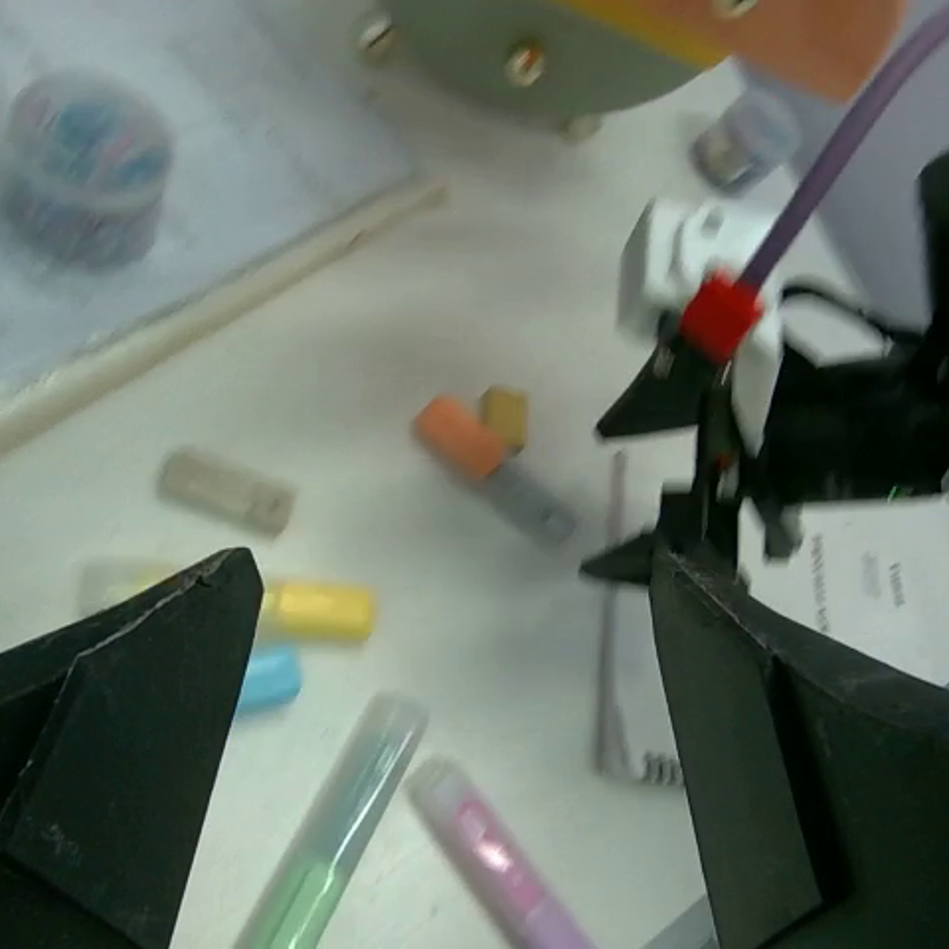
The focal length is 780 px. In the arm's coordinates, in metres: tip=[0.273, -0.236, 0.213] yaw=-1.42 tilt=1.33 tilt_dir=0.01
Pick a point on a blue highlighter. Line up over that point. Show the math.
Blue highlighter: at (271, 677)
Spot straight below the gripper: (219, 695)
Error right in the picture ≈ 0.016 m
Error up in the picture ≈ 0.007 m
Picture right, in the arm's axes = (cos(yaw), sin(yaw)) = (cos(-1.42), sin(-1.42)) = (0.150, -0.989)
Picture up, in the arm's axes = (-sin(yaw), cos(yaw)) = (0.989, 0.150)
Move = error right × picture right + error up × picture up = 0.016 × (0.150, -0.989) + 0.007 × (0.989, 0.150) = (0.009, -0.015) m
New position = tip + move = (0.273, -0.236) + (0.009, -0.015) = (0.282, -0.251) m
Length of the move = √(0.009² + (-0.015)²) = 0.017 m
Lined up before the move (within 0.02 m)? 0.017 < 0.02, so yes
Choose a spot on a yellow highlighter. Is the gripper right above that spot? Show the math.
Yellow highlighter: at (303, 611)
Spot straight below the gripper: (219, 695)
Error right in the picture ≈ 0.026 m
Error up in the picture ≈ 0.034 m
Picture right, in the arm's axes = (cos(yaw), sin(yaw)) = (cos(-1.42), sin(-1.42)) = (0.150, -0.989)
Picture up, in the arm's axes = (-sin(yaw), cos(yaw)) = (0.989, 0.150)
Move = error right × picture right + error up × picture up = 0.026 × (0.150, -0.989) + 0.034 × (0.989, 0.150) = (0.038, -0.021) m
New position = tip + move = (0.273, -0.236) + (0.038, -0.021) = (0.311, -0.257) m
Length of the move = √(0.038² + (-0.021)²) = 0.043 m
Lined up (within 0.02 m)? 0.043 ≥ 0.02, so no
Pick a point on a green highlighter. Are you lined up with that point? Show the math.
Green highlighter: at (303, 894)
Spot straight below the gripper: (219, 695)
Error right in the picture ≈ 0.038 m
Error up in the picture ≈ -0.071 m
Picture right, in the arm's axes = (cos(yaw), sin(yaw)) = (cos(-1.42), sin(-1.42)) = (0.150, -0.989)
Picture up, in the arm's axes = (-sin(yaw), cos(yaw)) = (0.989, 0.150)
Move = error right × picture right + error up × picture up = 0.038 × (0.150, -0.989) + (-0.071) × (0.989, 0.150) = (-0.065, -0.048) m
New position = tip + move = (0.273, -0.236) + (-0.065, -0.048) = (0.208, -0.284) m
Length of the move = √((-0.065)² + (-0.048)²) = 0.081 m
Lined up (within 0.02 m)? 0.081 ≥ 0.02, so no
